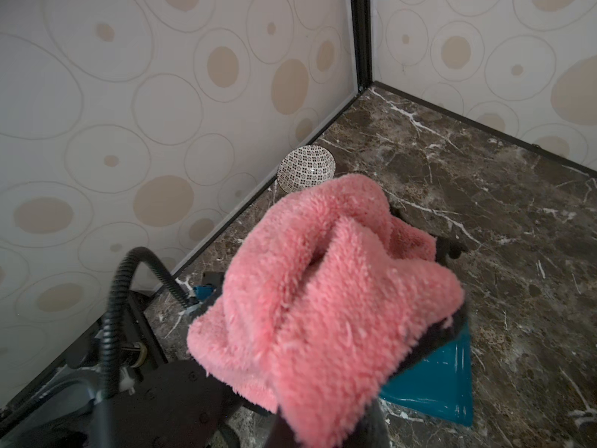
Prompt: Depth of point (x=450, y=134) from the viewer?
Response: Approximately 19.5 inches.

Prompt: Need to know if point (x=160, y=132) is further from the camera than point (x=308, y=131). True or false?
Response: false

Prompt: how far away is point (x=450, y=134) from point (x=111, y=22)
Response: The distance is about 22.6 inches.

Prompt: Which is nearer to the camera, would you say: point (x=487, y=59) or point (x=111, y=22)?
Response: The nearer one is point (x=111, y=22).

